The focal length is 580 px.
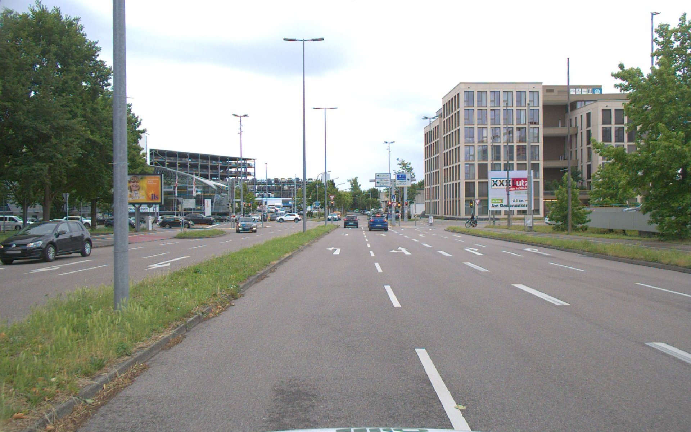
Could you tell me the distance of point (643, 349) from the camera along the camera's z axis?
6.83m

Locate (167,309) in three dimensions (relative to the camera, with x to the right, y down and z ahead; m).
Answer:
(-2.53, 1.28, 8.02)

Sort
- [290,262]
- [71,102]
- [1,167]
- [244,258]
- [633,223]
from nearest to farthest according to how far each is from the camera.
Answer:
1. [244,258]
2. [290,262]
3. [633,223]
4. [1,167]
5. [71,102]

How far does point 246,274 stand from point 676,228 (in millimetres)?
22445

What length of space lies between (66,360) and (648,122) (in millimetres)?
28175

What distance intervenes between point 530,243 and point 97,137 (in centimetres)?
3959

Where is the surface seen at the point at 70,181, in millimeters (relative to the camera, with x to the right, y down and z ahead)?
(-27229, -2815, 56332)

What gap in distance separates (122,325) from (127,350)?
0.73 m

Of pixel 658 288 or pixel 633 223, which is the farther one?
pixel 633 223

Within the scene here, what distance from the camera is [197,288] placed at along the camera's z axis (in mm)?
10059

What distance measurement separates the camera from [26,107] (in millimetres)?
43014

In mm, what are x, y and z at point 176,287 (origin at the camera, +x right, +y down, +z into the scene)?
(-3206, 1311, 10692)

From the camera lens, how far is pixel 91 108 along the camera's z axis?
52.5m

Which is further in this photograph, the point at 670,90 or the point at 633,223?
the point at 633,223

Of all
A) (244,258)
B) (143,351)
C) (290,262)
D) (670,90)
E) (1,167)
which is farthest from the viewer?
(1,167)

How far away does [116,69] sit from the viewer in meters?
7.81

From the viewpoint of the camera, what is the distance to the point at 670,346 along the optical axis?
6950 millimetres

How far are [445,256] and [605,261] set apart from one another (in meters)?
5.41

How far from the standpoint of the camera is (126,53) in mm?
7867

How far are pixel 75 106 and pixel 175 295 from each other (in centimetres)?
4884

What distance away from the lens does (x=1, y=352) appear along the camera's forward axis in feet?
19.1

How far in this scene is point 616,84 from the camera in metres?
28.4

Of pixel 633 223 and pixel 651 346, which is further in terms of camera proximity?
pixel 633 223
